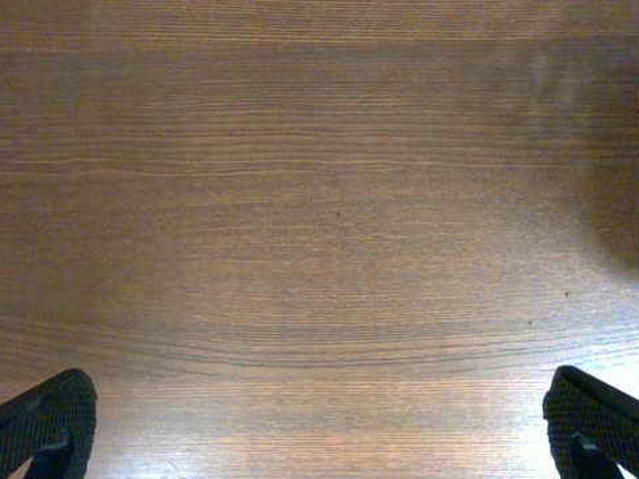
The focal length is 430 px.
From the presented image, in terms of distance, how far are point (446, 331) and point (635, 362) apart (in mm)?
160

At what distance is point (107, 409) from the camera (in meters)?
0.374

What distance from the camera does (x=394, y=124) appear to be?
0.351m

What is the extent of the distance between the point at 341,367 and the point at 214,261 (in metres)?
0.138

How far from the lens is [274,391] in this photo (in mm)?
365

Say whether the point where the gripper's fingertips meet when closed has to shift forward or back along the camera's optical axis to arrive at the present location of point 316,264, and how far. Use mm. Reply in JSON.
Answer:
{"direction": "forward", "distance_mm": 264}

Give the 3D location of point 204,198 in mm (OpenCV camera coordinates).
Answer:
(-95, -34, 363)

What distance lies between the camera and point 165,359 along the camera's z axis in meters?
0.369

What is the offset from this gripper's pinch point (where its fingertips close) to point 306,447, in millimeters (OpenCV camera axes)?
(-13, 142, 270)

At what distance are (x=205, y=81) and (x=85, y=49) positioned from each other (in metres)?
0.104

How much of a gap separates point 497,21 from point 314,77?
0.509ft

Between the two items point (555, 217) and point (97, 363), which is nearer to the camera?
point (555, 217)

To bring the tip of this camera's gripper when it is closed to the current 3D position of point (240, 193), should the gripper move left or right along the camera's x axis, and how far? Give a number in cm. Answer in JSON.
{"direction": "left", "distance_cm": 6.8}

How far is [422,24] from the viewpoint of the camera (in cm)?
34.7

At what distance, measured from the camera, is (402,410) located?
35.9 centimetres

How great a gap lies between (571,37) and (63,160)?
43.2 centimetres

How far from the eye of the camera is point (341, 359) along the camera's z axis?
14.19 inches

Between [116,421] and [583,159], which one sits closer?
[583,159]

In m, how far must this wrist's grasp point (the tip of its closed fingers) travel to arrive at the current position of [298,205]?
0.271

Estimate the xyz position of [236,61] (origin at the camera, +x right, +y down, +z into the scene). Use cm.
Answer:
(-6.8, -14.6, 35.7)

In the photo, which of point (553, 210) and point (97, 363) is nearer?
point (553, 210)

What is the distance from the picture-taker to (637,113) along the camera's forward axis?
1.113ft

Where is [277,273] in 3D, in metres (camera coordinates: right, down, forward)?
(-0.034, 0.028, 0.361)

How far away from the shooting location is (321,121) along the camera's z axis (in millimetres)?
355

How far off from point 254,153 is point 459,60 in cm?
18.4
